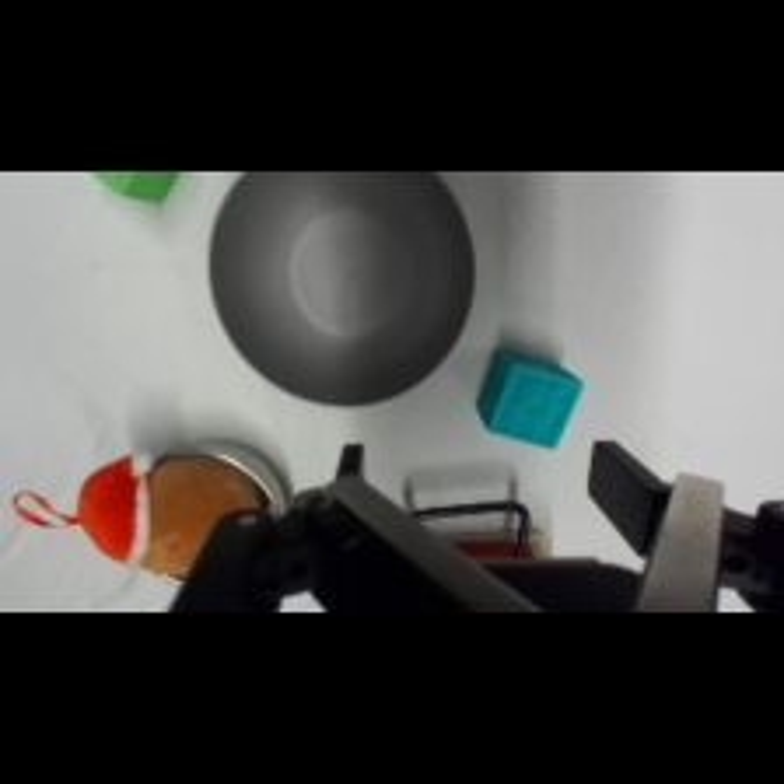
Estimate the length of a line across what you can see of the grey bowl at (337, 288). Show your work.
Physical size: about 17.3 cm
Edge pixels: (215, 288), (470, 288)
Size in pixels = 470 - 215 = 255 px
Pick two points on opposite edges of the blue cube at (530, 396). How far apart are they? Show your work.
Physical size: about 5.9 cm
Edge pixels: (516, 440), (542, 364)
Size in pixels = sqrt((542 - 516)^2 + (440 - 364)^2) = 80 px
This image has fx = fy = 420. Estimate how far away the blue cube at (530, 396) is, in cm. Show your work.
Distance from the camera = focal length * physical size / size in pixels = 420 * 5.9 / 80 = 31.0 cm
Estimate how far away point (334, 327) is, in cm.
34.2
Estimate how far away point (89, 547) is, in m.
0.41
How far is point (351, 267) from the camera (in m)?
0.33
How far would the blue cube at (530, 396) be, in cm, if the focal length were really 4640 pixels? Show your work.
Distance from the camera = focal length * physical size / size in pixels = 4640 * 5.9 / 80 = 342.2 cm
